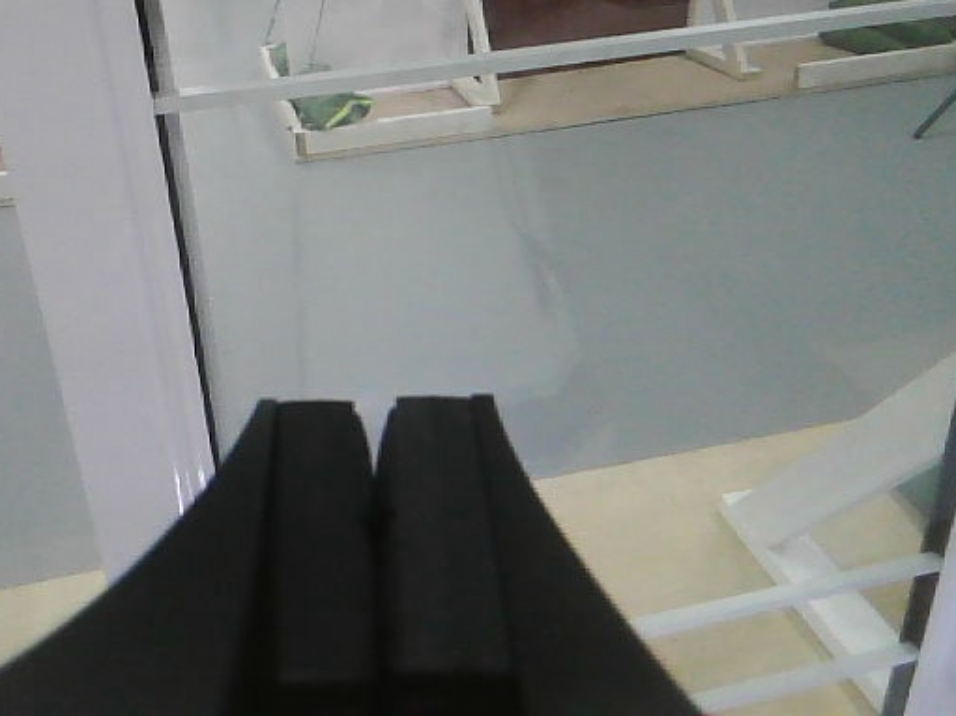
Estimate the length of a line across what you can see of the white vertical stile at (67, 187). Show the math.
Real span ≈ 7.6 cm
Endpoints: (16, 199), (162, 166)
Span in the image = sqrt((162 - 16)^2 + (199 - 166)^2) = 150 px
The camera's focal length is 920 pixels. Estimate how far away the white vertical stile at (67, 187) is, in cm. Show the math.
Depth = focal length * real span / span in the image = 920 * 7.6 / 150 = 46.6 cm
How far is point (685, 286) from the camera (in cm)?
61.4
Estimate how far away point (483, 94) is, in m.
0.516
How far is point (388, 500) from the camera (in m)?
0.092
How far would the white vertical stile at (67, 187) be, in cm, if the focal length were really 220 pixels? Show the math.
Depth = focal length * real span / span in the image = 220 * 7.6 / 150 = 11.1 cm
